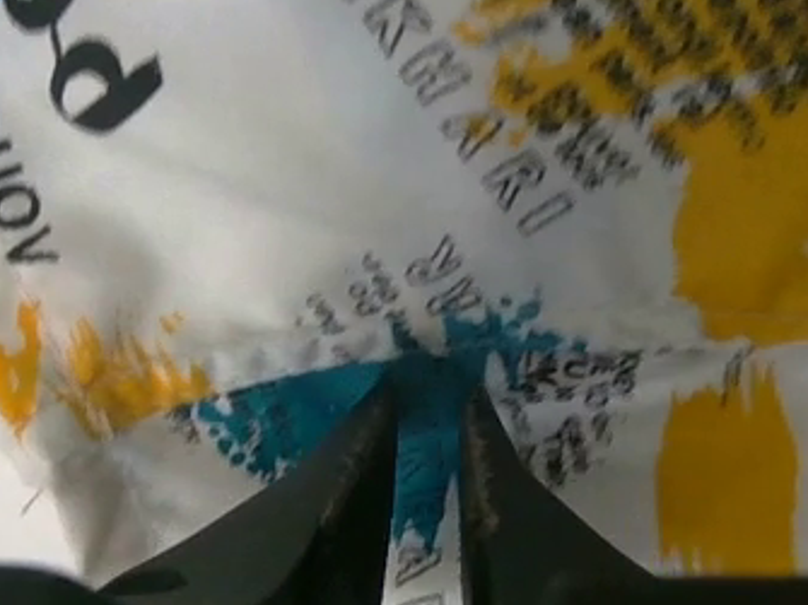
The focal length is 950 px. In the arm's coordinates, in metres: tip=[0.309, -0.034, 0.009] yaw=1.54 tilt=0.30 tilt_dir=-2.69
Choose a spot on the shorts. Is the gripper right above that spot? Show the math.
Shorts: at (703, 71)
Spot straight below the gripper: (422, 401)
Gap right in the picture: about 0.034 m
Gap up in the picture: about 0.059 m
Picture right, in the arm's axes = (cos(yaw), sin(yaw)) = (cos(1.54), sin(1.54)) = (0.031, 1.000)
Picture up, in the arm's axes = (-sin(yaw), cos(yaw)) = (-1.000, 0.031)
Move = gap right * picture right + gap up * picture up = 0.034 * (0.031, 1.000) + 0.059 * (-1.000, 0.031) = (-0.058, 0.036) m
New position = tip + move = (0.309, -0.034) + (-0.058, 0.036) = (0.251, 0.002) m
Distance to move = sqrt((-0.058)^2 + 0.036^2) = 0.068 m
Lined up (within 0.02 m)? 0.068 >= 0.02, so no
